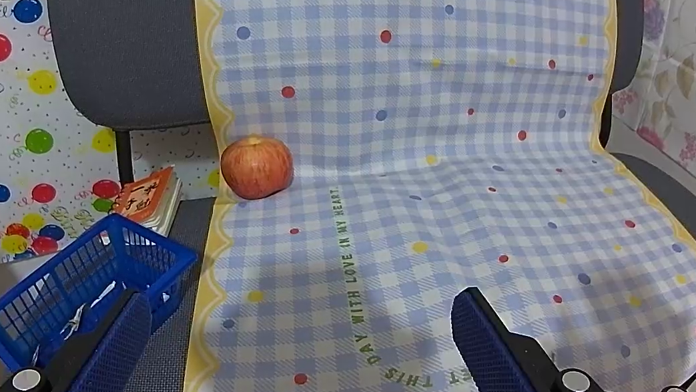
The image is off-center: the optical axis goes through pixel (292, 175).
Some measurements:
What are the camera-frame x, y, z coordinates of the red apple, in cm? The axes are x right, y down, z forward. (-4.7, -1.8, 44.6)
